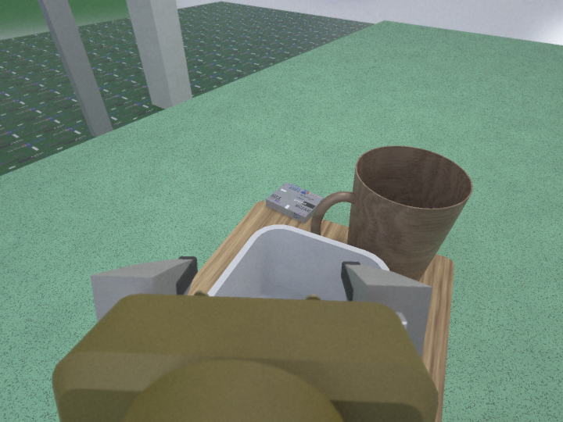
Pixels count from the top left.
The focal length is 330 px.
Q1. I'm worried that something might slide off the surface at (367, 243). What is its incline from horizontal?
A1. 86°

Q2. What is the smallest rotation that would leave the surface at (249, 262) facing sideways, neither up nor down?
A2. 0°

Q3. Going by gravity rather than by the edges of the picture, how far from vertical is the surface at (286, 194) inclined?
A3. 90°

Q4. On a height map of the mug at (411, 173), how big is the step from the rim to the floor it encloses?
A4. 11.8 centimeters

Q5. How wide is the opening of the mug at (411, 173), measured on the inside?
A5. 9.7 centimeters

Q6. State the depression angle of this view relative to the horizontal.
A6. 41°

